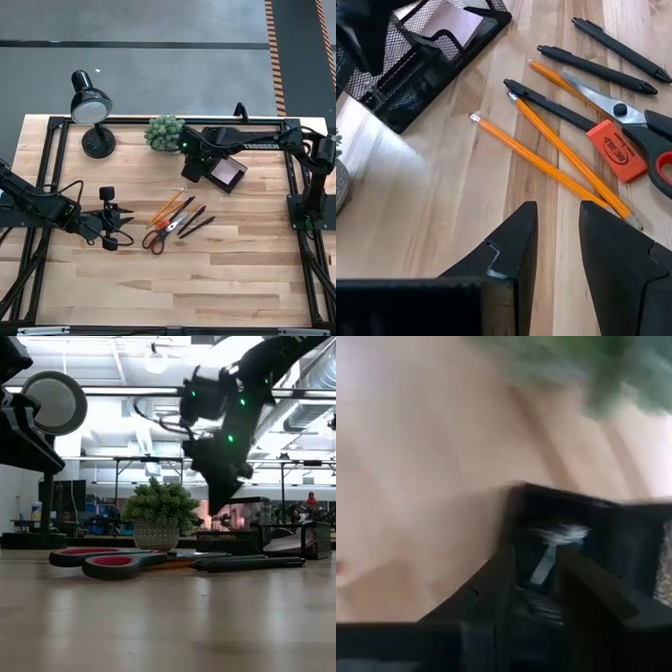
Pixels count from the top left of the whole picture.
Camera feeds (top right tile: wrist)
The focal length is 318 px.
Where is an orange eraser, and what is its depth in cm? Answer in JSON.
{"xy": [617, 147], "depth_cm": 22.5}
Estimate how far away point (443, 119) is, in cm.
34.6
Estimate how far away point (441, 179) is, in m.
0.295
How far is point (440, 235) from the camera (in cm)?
25.9
